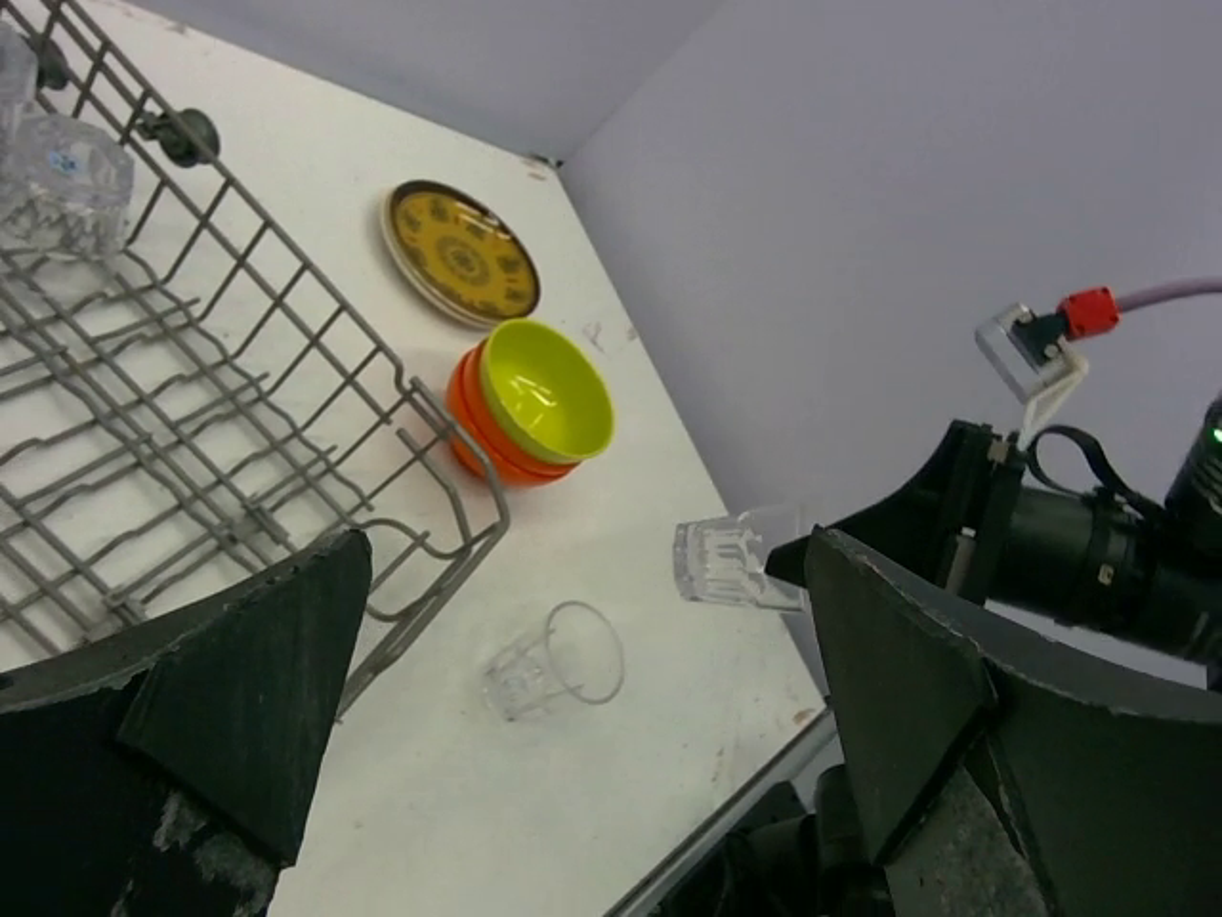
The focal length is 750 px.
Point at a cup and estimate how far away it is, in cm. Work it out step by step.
Location: (566, 663)
Endpoints: (525, 633), (581, 703)
Size in the image = sqrt((581 - 525)**2 + (703 - 633)**2) = 90 px
True size ~ 6.3 cm
Depth = focal length * true size / size in the image = 750 * 6.3 / 90 = 52.5 cm
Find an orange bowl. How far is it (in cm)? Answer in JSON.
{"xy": [472, 392], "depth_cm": 49.3}
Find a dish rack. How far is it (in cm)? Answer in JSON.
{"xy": [205, 411], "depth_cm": 40.9}
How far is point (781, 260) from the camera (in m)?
0.813
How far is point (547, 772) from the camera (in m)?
0.470
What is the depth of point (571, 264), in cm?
83.0
